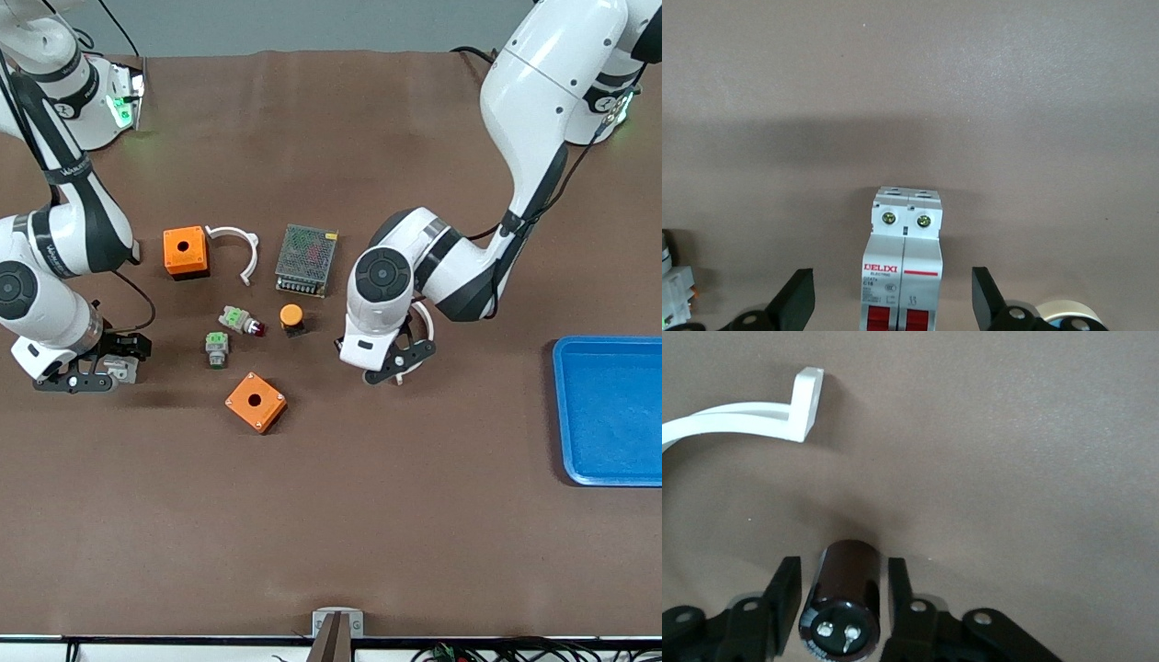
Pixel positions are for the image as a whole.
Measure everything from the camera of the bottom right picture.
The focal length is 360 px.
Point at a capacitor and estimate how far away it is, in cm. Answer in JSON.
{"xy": [844, 598], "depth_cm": 12.3}
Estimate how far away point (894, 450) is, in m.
0.154
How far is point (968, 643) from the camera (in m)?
0.105
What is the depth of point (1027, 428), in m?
0.149
